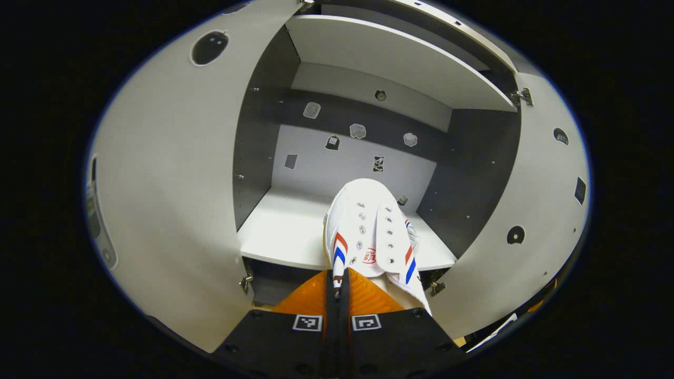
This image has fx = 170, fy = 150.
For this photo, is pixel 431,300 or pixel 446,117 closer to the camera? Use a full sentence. Of the two, pixel 431,300 and pixel 446,117, the one nearest the camera is pixel 431,300.
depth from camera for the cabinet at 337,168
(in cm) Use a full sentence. From the lens, the cabinet at 337,168 is about 45.2 cm away.
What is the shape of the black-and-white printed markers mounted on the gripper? Roughly square
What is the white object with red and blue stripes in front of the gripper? It is a white shoe.
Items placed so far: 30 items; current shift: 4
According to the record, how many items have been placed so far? A total of 30 items have been placed so far.
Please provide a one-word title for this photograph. Storage
